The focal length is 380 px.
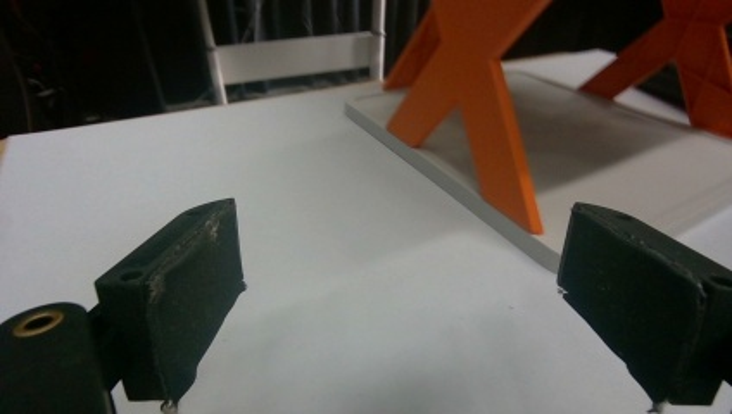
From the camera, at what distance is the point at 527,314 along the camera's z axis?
16.3cm

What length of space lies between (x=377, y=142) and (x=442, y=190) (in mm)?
81

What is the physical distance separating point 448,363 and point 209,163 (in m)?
0.209

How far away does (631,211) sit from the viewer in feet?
0.708

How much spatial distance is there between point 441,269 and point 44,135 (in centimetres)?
32.9

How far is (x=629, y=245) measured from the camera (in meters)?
0.077

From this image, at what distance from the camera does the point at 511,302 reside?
16.9cm

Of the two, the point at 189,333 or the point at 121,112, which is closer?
the point at 189,333

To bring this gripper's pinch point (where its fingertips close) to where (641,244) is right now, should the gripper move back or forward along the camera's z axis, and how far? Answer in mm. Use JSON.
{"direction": "back", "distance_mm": 39}

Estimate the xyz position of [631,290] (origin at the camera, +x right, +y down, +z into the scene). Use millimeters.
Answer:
(54, 17, 76)

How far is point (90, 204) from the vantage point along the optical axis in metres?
0.223

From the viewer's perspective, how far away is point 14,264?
0.594 feet

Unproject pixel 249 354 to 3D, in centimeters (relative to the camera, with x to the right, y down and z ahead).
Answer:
(-4.5, 5.7, 14.5)

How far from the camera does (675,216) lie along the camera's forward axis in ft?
0.696

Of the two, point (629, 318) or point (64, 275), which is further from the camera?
point (64, 275)

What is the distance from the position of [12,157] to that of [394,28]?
7.601 feet

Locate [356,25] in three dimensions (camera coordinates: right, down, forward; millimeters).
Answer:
(-55, -1039, 2124)

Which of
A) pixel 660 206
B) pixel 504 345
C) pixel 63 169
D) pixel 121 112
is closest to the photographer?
pixel 504 345

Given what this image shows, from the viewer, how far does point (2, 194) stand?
23.0cm

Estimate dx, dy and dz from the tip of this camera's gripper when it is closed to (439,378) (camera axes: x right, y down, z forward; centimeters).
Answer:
(1.8, 5.6, 2.5)

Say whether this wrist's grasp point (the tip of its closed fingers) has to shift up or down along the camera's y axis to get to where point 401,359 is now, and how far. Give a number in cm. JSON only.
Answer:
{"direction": "down", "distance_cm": 5.1}

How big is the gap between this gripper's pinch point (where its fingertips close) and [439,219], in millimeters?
109

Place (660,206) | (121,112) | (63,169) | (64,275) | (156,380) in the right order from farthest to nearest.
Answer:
(121,112)
(63,169)
(660,206)
(64,275)
(156,380)

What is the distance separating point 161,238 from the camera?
0.076 m

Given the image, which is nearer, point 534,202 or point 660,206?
point 534,202

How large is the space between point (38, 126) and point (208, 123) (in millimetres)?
1345

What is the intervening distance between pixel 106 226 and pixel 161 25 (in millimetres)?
1960
